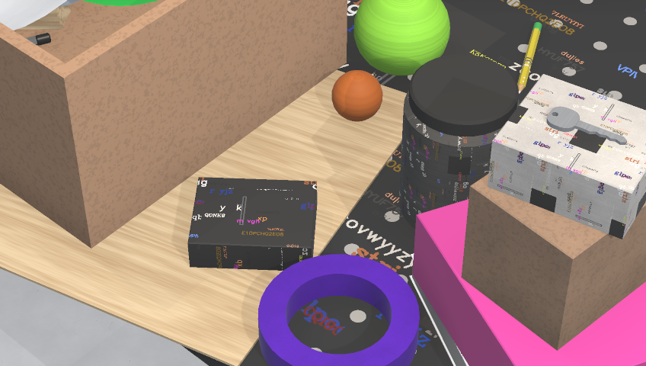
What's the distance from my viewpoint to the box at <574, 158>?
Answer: Depth: 88.4 cm.
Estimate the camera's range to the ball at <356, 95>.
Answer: That's 120.1 cm.
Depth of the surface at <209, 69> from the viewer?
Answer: 113.5 cm or so.
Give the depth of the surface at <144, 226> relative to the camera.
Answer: Roughly 114.3 cm from the viewpoint.
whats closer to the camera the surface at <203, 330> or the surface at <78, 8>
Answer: The surface at <203, 330>, by the look of it.
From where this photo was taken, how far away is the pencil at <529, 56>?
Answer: Looks like 128.6 cm.
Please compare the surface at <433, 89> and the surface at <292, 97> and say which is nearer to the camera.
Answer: The surface at <433, 89> sits closer.
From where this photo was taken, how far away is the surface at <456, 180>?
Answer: Estimated at 108.0 cm.
